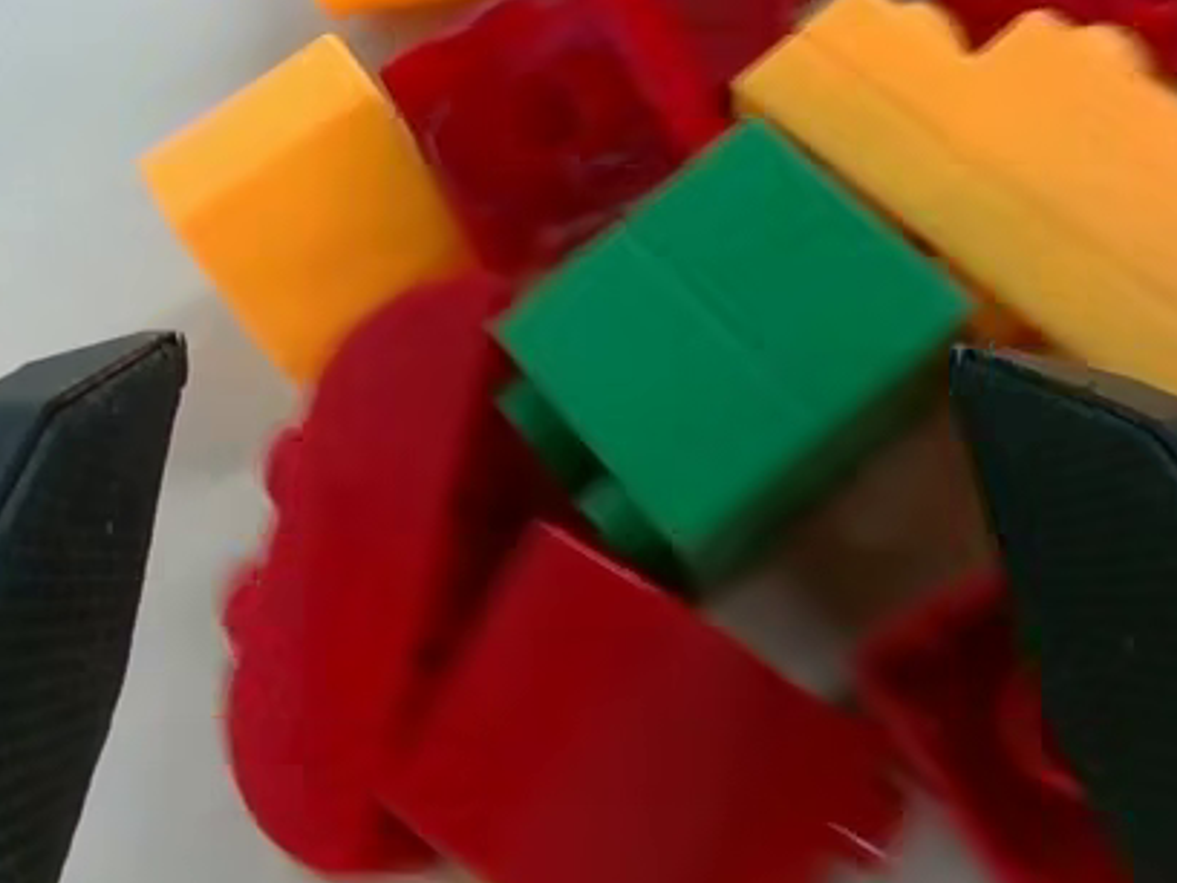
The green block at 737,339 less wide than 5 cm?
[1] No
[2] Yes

2

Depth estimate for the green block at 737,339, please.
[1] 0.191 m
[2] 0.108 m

2

